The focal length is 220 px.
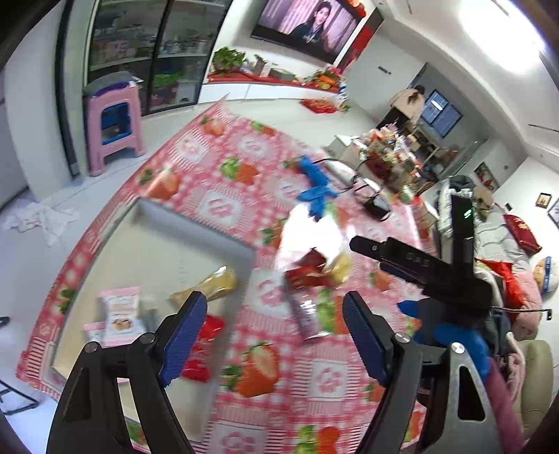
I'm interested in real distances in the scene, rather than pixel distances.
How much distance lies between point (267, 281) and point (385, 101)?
530.3 centimetres

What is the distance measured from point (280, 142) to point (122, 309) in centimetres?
56.8

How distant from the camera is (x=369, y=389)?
0.952ft

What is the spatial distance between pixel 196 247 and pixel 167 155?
0.204 meters

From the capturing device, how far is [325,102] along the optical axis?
2.762m

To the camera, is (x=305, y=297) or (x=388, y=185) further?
(x=388, y=185)

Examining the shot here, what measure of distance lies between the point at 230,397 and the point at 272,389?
0.198ft

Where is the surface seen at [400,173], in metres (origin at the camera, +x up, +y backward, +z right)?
(0.417, -1.172, 0.819)

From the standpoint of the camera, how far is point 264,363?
0.870ft

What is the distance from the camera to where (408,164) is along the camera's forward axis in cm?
110.0

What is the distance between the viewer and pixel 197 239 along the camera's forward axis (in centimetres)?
32.0

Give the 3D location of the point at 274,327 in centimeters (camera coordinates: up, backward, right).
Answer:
(-13.2, -30.1, 0.0)

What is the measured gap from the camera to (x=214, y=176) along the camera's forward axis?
1.362ft

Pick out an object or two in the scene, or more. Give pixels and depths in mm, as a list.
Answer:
- strawberry tablecloth (223, 206): 384 mm
- purple-grey bar (309, 320): 313 mm
- tray (164, 240): 297 mm

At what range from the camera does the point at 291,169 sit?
532mm

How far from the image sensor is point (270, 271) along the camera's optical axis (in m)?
0.350

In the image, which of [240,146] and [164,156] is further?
[240,146]

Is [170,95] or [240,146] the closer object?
[240,146]
